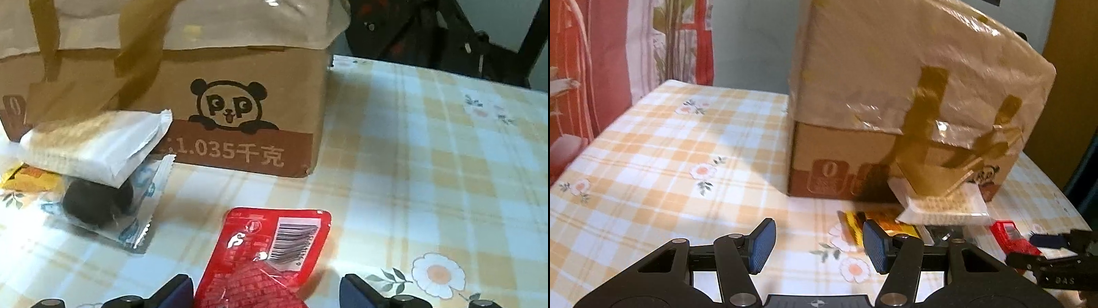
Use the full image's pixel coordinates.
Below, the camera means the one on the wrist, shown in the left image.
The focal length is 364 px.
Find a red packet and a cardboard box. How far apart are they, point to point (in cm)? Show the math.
Red packet: pixel (261, 270), depth ≈ 14.5 cm
Cardboard box: pixel (172, 32), depth ≈ 18.3 cm
Gap across the image ≈ 13.0 cm
Depth gap = 18.3 - 14.5 = 3.8 cm
Total distance = sqrt(gap across the image^2 + depth gap^2) = sqrt(13.0^2 + 3.8^2) = 13.5 cm
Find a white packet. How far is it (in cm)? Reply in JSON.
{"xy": [99, 151], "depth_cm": 17.9}
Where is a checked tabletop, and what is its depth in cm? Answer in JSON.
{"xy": [463, 187], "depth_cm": 22.4}
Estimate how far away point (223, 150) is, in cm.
23.5
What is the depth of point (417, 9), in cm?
104.8
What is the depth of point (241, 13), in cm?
17.1
